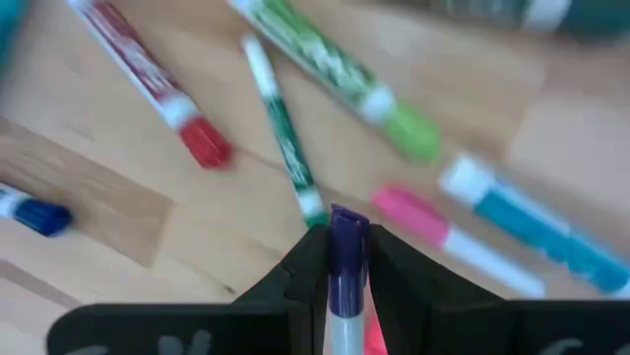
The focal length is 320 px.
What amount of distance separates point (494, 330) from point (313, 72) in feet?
0.405

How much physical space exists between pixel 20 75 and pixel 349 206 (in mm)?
208

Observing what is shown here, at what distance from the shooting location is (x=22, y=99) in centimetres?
19.0

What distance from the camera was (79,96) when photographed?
182 mm

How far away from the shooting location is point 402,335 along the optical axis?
0.239ft

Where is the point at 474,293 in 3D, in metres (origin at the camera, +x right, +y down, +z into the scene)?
(0.030, 0.022, 0.061)

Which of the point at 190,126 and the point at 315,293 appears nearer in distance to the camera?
the point at 315,293

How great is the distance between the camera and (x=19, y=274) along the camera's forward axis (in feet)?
0.681

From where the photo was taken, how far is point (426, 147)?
5.39 inches

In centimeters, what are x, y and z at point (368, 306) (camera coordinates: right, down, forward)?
(2.6, 6.3, 16.0)

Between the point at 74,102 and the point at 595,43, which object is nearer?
the point at 595,43

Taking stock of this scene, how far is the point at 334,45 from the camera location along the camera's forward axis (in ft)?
0.455

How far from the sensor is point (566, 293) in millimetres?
141

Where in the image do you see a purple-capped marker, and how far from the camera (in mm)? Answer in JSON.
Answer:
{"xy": [346, 246], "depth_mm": 97}

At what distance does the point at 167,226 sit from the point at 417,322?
0.156 m

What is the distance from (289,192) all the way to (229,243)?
0.044 meters

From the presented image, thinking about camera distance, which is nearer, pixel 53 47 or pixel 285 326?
pixel 285 326

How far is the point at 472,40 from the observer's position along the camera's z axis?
0.138 meters
